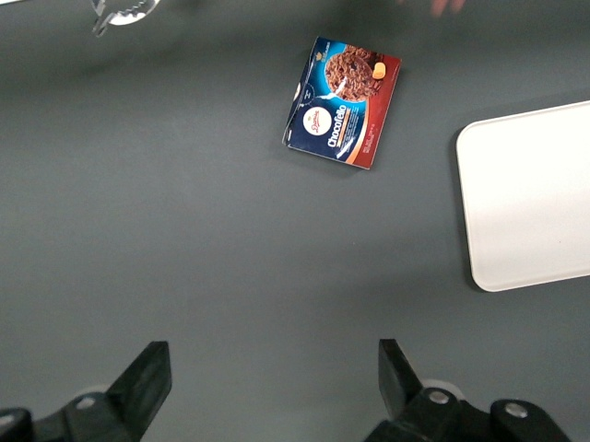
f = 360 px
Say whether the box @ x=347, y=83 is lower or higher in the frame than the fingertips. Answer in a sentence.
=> The box @ x=347, y=83 is higher in the frame.
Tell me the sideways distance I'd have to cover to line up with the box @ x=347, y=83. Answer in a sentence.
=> Centering the tool tip on the box @ x=347, y=83 calls for a sideways translation of 8.3 cm to the right.
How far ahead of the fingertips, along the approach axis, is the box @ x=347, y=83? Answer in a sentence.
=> The forward distance from the fingertips along the gripper's pointing direction to the box @ x=347, y=83 is 37.1 cm.
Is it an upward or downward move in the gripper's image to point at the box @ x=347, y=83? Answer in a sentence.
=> As shown by the wrist cam, the gripper reaches the box @ x=347, y=83 in aim by moving up.
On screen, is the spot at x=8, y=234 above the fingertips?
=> Yes.
